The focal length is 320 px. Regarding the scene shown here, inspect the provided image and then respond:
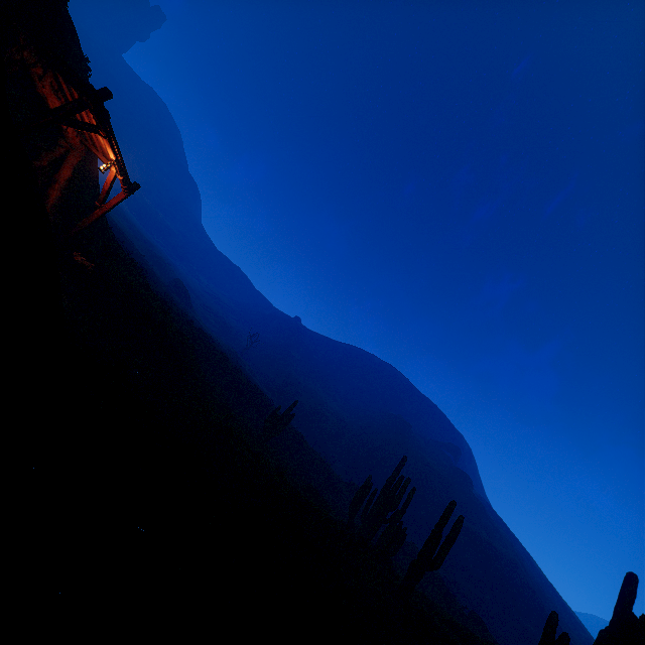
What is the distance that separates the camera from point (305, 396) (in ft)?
206

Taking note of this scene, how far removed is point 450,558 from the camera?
131ft

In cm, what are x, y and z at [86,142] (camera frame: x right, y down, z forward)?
(-911, -693, 1243)

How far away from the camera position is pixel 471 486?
2410 inches

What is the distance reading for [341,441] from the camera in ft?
182

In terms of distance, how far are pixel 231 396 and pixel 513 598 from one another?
41.0 metres

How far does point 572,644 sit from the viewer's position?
1494 inches

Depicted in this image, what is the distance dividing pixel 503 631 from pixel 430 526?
12.0 meters

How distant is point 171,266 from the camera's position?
245ft

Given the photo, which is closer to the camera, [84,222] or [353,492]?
[84,222]

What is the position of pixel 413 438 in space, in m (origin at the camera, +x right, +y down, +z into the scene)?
(18.70, 23.87, 66.12)

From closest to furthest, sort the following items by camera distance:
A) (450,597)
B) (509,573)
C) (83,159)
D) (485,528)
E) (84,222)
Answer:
(84,222), (83,159), (450,597), (509,573), (485,528)

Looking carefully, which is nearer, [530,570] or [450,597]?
[450,597]

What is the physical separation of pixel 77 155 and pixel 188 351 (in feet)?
31.9

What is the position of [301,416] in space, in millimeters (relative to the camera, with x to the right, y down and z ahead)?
(-3547, 16180, 55375)

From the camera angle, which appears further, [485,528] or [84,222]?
[485,528]

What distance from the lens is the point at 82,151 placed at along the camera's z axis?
12758 millimetres

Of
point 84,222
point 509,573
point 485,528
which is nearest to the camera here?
point 84,222

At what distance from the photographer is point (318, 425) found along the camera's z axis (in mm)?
55625

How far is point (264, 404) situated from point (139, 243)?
4668 cm

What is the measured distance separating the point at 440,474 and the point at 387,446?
1058 centimetres

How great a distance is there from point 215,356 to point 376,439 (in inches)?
1579

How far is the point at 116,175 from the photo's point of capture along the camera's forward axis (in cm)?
1214
